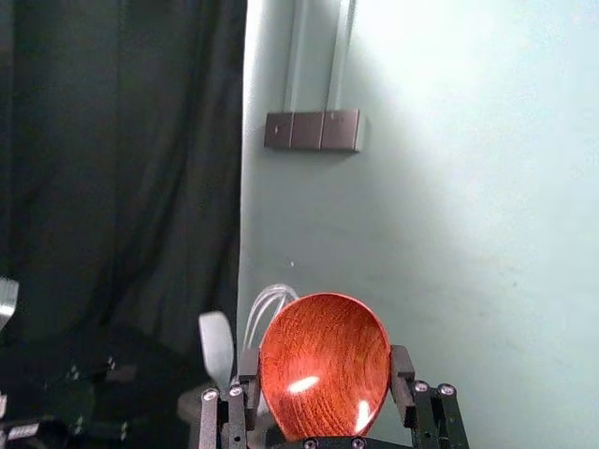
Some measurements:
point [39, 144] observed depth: 0.707m
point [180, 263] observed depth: 0.962m
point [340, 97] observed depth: 0.876m
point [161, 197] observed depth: 0.907m
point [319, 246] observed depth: 0.915m
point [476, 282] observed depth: 0.713m
